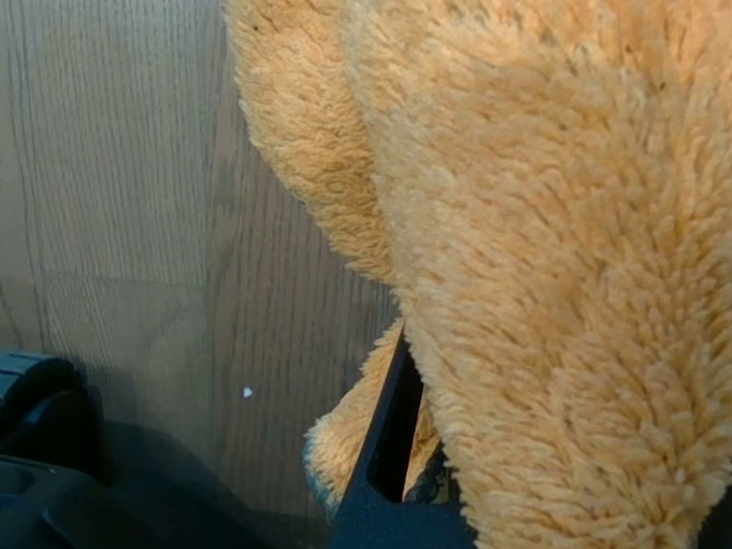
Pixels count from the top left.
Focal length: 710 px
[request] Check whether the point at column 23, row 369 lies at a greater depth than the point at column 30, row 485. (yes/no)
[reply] yes
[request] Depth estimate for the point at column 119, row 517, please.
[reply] Looks like 39.3cm.
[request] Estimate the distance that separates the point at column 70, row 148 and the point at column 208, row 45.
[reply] About 12.8cm, straight-line.
